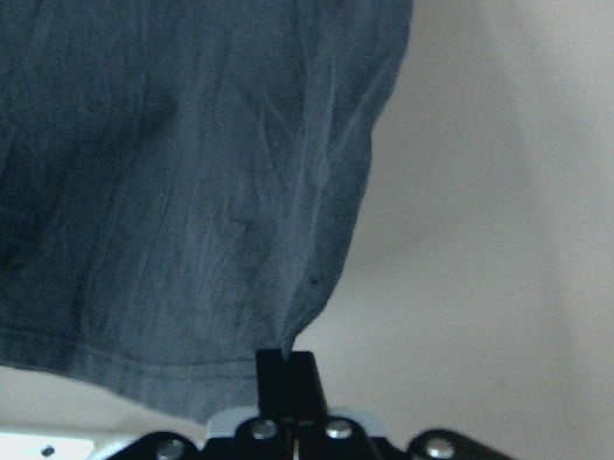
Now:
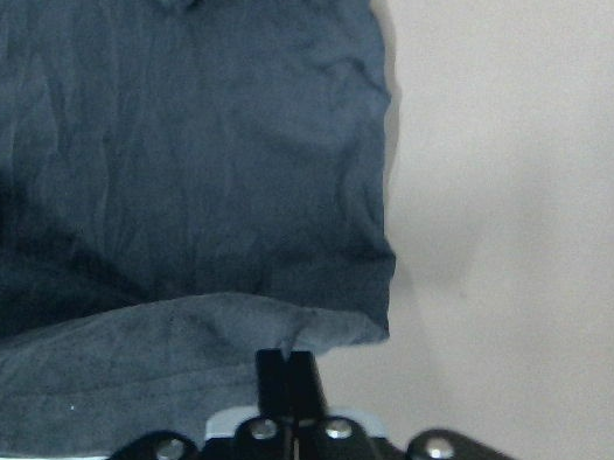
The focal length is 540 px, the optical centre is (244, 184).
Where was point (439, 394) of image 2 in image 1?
hidden
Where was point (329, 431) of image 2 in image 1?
on the gripper
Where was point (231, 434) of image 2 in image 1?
on the gripper
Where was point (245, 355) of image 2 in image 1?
hidden
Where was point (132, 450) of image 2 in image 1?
on the gripper
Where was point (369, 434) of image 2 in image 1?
on the gripper
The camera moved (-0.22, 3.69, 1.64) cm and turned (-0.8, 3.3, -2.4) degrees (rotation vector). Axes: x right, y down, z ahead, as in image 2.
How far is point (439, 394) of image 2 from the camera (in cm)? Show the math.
In image 1: hidden, so can't triangulate
Estimated depth: about 33.2 cm
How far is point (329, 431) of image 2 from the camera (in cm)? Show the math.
In image 1: it moves with the camera, so can't triangulate
Estimated depth: about 10.6 cm
